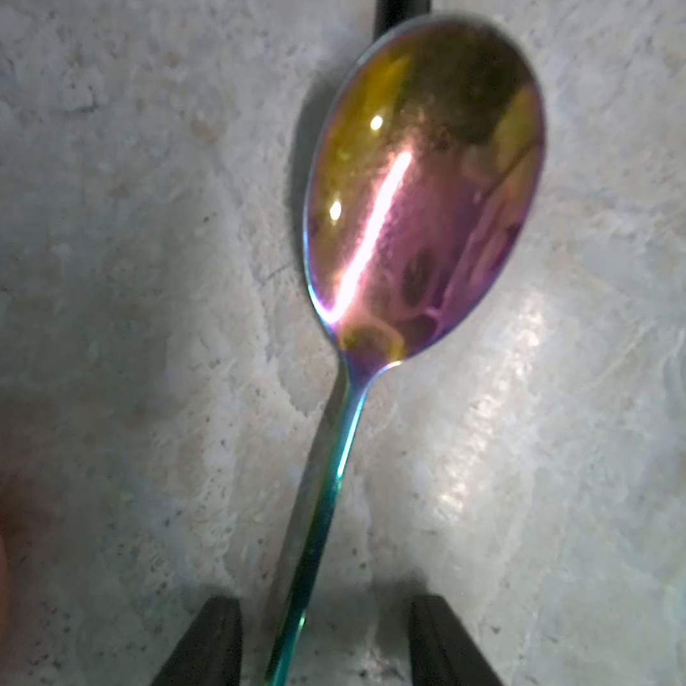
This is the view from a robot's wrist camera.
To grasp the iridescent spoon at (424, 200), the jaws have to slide right.
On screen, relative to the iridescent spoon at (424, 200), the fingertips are lower.
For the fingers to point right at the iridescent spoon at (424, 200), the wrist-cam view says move up.
